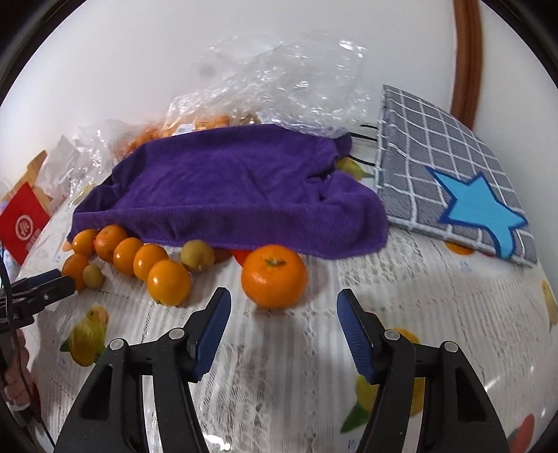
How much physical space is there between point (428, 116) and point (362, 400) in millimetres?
399

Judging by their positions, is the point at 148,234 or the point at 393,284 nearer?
the point at 393,284

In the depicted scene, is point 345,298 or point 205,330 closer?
point 205,330

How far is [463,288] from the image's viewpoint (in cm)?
13.1

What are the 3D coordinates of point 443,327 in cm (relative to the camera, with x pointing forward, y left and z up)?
(11.4, -11.7, -6.5)

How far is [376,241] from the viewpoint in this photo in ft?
0.548

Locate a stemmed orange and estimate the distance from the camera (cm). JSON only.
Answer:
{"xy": [274, 276], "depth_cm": 12.3}

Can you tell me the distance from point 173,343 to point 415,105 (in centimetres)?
44.0

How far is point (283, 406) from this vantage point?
0.094m

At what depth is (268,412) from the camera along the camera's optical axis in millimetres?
92

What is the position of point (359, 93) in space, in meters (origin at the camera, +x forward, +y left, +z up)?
(0.247, -0.112, 0.210)

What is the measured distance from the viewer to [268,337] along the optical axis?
4.99 inches

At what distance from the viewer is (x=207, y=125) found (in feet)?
1.146

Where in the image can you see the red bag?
(23, 223)

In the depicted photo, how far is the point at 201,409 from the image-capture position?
90 millimetres

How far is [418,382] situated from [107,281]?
27.2 centimetres

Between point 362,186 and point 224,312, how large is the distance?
0.477 feet

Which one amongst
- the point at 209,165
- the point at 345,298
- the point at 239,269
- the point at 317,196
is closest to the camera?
the point at 345,298

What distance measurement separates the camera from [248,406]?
94mm
